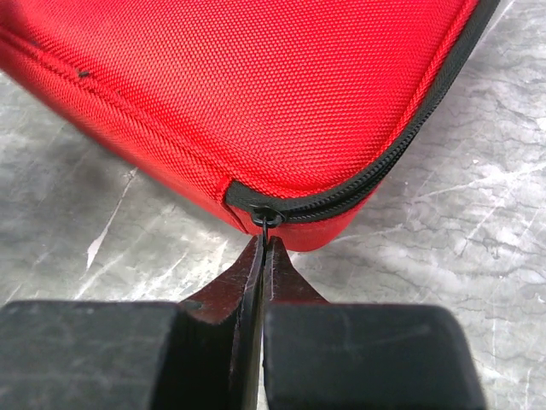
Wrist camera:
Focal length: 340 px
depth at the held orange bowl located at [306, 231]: no held orange bowl visible
